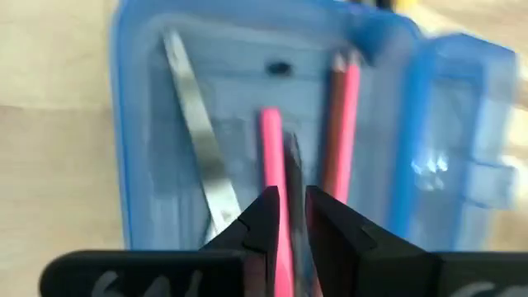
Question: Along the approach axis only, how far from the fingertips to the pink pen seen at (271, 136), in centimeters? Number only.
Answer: 3.3

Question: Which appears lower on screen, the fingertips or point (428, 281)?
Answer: point (428, 281)

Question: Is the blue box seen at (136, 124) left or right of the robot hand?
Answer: left

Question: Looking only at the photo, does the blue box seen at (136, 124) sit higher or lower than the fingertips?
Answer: higher

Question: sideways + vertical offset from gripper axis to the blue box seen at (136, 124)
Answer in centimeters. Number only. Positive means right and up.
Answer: -6.6, 2.6

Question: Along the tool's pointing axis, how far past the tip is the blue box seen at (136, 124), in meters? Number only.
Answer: 0.014

